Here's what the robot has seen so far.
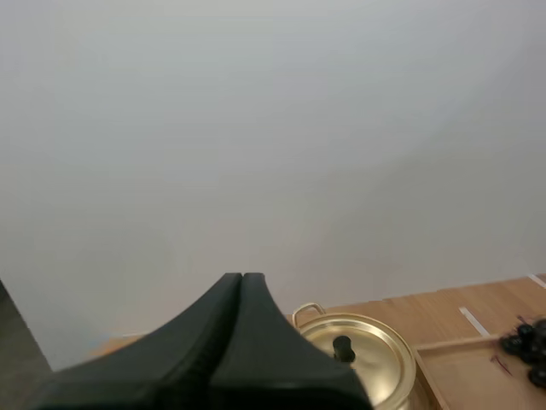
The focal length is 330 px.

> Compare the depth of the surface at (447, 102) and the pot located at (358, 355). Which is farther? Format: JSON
{"estimate": "surface at (447, 102)"}
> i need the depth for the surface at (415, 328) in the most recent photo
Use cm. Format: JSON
{"estimate_cm": 54.1}
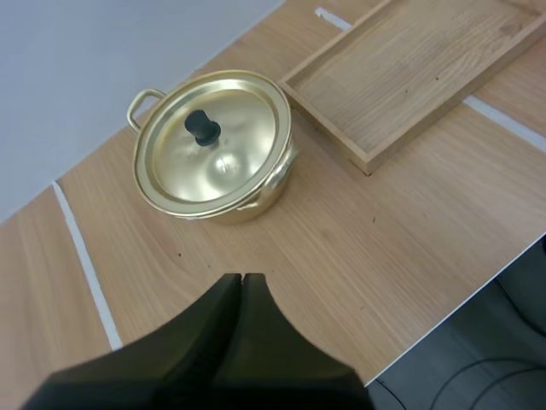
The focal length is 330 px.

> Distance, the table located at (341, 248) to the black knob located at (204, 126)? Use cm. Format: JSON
{"estimate_cm": 15.6}
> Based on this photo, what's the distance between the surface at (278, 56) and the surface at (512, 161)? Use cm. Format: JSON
{"estimate_cm": 25.7}
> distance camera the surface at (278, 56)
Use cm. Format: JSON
{"estimate_cm": 37.5}
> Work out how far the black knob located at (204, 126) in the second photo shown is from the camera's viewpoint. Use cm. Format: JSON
{"estimate_cm": 26.9}
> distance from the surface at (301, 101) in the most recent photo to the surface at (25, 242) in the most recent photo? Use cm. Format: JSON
{"estimate_cm": 34.9}
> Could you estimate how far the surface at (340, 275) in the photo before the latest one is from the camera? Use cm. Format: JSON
{"estimate_cm": 60.5}
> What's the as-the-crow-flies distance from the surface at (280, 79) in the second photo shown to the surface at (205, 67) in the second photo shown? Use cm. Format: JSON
{"estimate_cm": 10.8}
